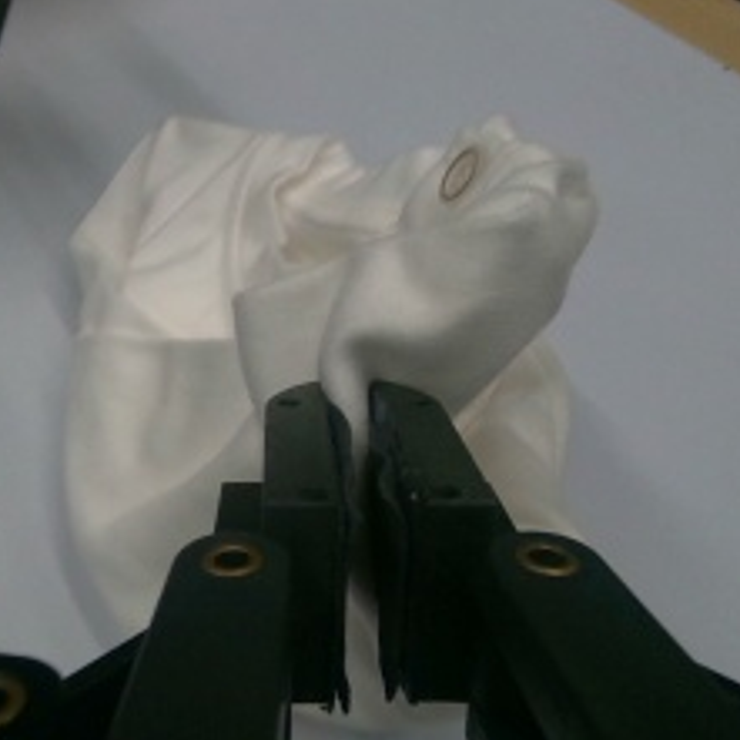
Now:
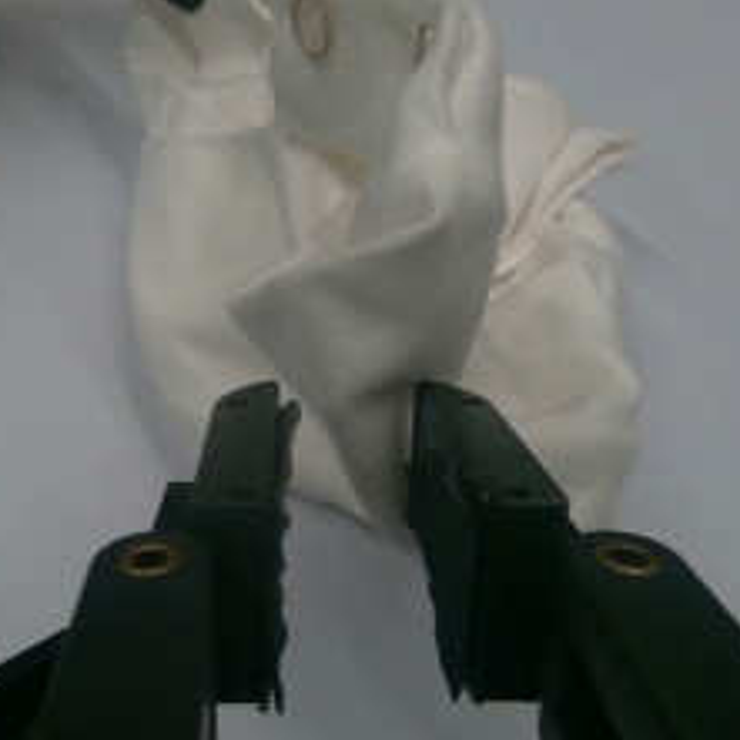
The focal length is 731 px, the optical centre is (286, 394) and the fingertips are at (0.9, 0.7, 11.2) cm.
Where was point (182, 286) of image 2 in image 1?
[116, 493]
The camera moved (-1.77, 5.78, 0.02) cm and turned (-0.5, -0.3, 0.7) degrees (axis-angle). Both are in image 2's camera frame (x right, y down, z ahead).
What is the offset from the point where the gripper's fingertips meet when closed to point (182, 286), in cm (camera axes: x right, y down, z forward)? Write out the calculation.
Match in image 1: (116, 493)
Lens distortion: small
Corrected for the turn = (116, 493) rotated by (0.5, 0.3, -0.7) degrees = (121, 488)
Disparity in y = 488 − 286 = 202 px
Pixels from centre = 488 − 394 = 94 px
Depth = (focal length × move down − pixels from centre × move ahead) / disparity = (731 × 5.78 − 94 × 0.02) / 202 = (4225.18 − 1.88) / 202 = 4223.3 / 202 = 20.9 cm
Right of the camera = (x − centre x) × depth / focal length = (182 − 286) × 20.9 / 731 = -3.0 cm
Down from the camera = (y − centre y) × depth / focal length = (286 − 394) × 20.9 / 731 = -3.1 cm
Offset = (right, down, depth) − fingertips = (-3.0, -3.1, 20.9) − (0.9, 0.7, 11.2) = (-3.9, -3.8, 9.7) cm
Would closing now pinch that exact spot? no
